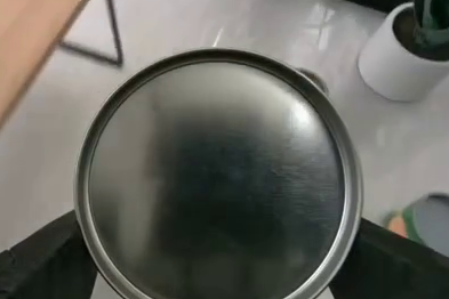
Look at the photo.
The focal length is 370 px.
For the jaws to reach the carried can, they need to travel 0.1 cm right, 1.7 cm up and 1.3 cm back.
